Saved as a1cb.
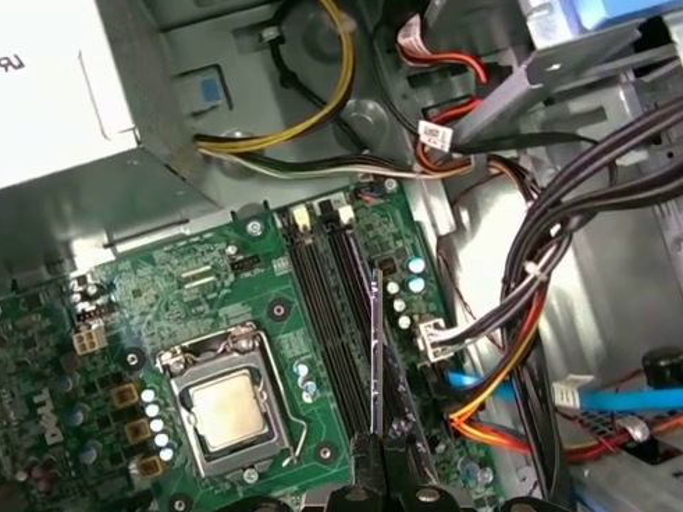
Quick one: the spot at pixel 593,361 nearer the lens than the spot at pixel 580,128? No
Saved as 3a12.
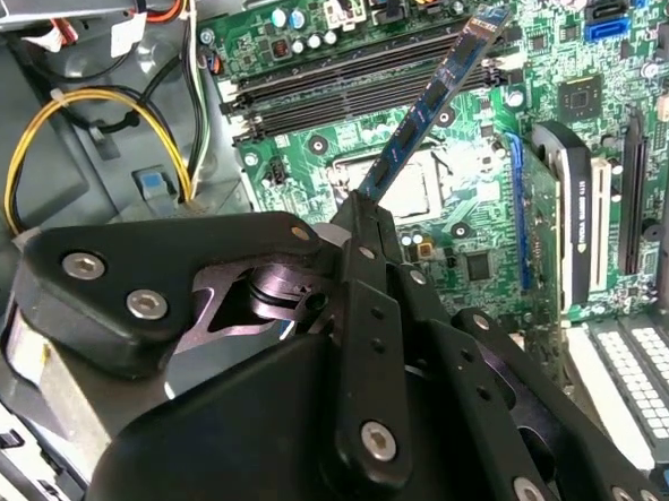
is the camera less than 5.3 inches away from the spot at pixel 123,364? Yes
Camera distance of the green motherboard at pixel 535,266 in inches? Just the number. 10.2
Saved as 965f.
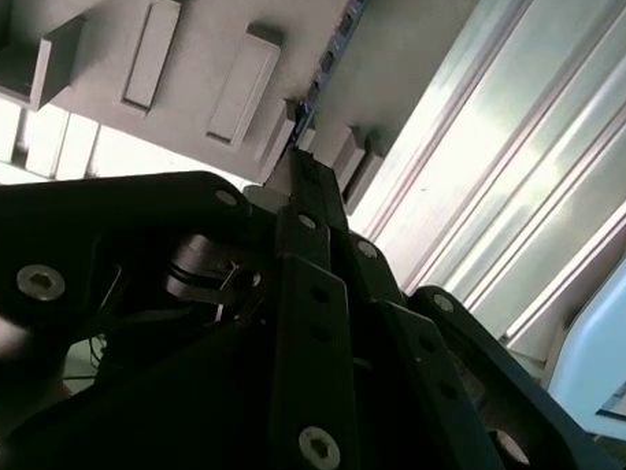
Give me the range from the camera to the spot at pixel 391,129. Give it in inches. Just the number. 10.9
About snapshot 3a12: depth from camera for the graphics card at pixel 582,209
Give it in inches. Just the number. 7.9
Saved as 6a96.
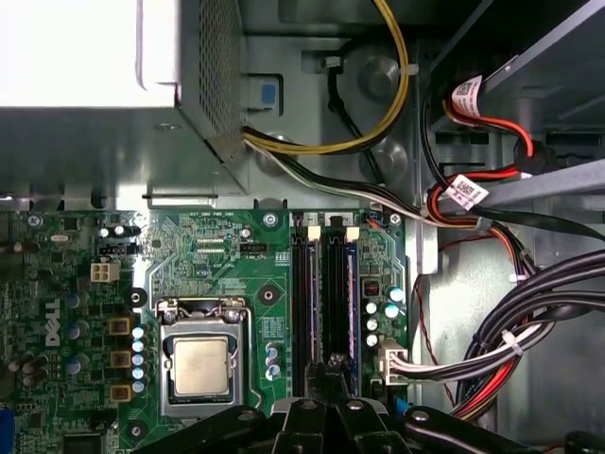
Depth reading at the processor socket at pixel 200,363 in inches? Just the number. 8.2
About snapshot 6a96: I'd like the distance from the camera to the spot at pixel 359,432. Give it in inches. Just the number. 3.6
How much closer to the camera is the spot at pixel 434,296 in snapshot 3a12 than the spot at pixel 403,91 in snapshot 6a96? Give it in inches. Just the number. 2.3
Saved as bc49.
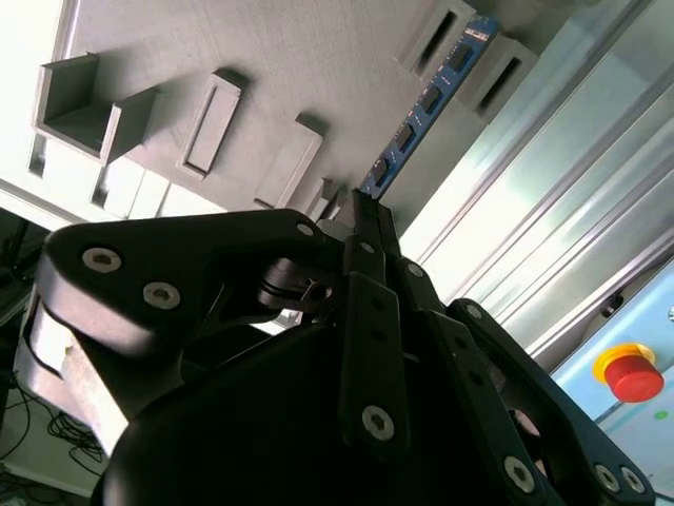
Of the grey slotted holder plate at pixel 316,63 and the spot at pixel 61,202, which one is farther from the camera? spot at pixel 61,202
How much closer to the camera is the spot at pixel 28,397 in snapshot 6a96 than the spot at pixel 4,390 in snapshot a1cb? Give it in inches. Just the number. 2.4
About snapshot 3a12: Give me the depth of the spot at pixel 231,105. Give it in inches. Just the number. 9.7
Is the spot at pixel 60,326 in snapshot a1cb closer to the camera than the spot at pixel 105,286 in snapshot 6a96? No
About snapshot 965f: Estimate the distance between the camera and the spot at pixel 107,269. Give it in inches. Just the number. 3.6
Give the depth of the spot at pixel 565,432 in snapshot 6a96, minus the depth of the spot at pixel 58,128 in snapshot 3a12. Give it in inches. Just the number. -1.6
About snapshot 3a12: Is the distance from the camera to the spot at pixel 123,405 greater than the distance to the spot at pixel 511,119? No
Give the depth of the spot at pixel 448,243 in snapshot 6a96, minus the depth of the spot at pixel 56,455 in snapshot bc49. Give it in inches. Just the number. -57.4
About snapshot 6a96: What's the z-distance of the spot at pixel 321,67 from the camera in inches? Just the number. 9.1
